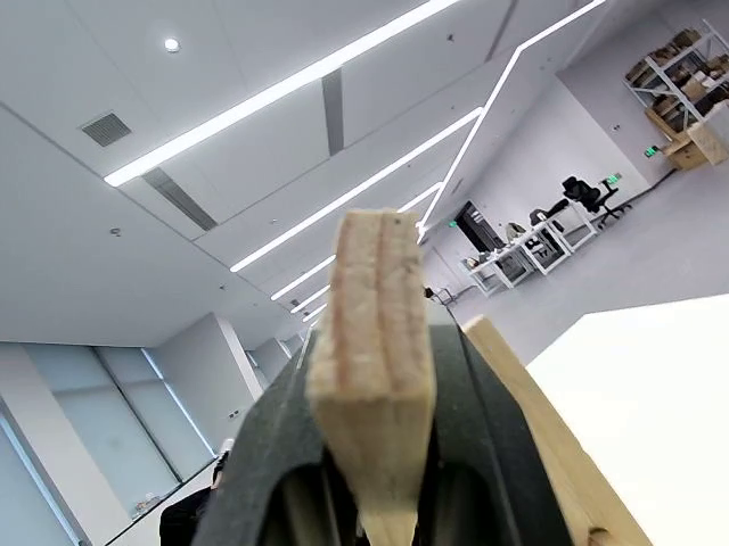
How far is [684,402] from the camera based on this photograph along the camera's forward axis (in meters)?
0.387

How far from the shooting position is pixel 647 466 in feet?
1.146

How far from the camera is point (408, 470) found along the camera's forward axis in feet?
0.202

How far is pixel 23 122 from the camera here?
5.011 feet

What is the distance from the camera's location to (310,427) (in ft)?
0.200

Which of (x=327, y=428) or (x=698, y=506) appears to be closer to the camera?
(x=327, y=428)

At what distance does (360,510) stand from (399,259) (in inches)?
2.03

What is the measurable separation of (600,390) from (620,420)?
0.298 feet

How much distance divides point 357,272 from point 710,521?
374 millimetres

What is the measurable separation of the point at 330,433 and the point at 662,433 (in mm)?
467

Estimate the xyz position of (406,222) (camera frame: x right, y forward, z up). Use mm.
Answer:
(7, 80, 16)

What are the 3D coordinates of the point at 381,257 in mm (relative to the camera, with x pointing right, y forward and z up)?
(1, 71, 7)

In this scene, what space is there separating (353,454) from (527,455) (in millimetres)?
29

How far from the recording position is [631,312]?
26.35 inches

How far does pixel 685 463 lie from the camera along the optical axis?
0.320 metres

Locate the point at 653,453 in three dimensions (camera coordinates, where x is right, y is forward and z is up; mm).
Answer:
(289, 359, -172)

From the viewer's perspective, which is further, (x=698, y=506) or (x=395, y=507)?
(x=698, y=506)

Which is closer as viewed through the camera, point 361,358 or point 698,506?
point 361,358

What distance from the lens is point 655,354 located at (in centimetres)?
50.2

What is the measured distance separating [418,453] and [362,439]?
0.033 ft

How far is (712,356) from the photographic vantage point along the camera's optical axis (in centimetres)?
41.5
